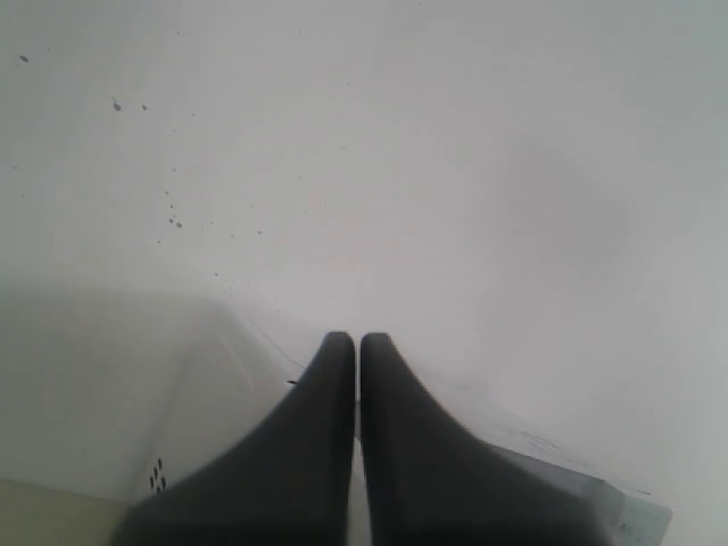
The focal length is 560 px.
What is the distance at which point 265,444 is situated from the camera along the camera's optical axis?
0.239 feet

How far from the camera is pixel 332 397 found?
0.281 feet

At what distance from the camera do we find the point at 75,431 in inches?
23.35

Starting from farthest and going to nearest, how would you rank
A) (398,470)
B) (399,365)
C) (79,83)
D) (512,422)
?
(512,422) → (79,83) → (399,365) → (398,470)

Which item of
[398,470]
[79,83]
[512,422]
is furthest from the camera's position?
[512,422]

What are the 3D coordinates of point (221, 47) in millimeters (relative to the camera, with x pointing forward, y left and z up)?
(586, 146, 208)

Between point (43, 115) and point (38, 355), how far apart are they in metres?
0.24

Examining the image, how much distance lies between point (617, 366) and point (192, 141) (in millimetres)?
661

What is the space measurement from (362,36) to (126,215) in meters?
0.32

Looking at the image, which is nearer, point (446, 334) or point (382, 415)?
point (382, 415)

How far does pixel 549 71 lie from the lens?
709mm

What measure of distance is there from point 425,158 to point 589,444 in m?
0.50

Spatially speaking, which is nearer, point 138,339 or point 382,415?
point 382,415

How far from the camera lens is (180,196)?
596 mm

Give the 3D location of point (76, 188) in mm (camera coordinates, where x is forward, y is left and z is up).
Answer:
(564, 285, 59)

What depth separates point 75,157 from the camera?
1.837 ft

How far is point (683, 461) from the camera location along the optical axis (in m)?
0.89

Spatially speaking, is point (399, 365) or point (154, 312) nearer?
point (399, 365)

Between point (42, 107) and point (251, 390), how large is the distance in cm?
34.9

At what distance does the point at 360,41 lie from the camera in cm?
63.0

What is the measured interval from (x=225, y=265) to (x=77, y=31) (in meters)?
0.27

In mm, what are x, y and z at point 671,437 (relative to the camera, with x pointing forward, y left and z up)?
(877, -480, -294)

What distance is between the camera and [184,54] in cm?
57.7
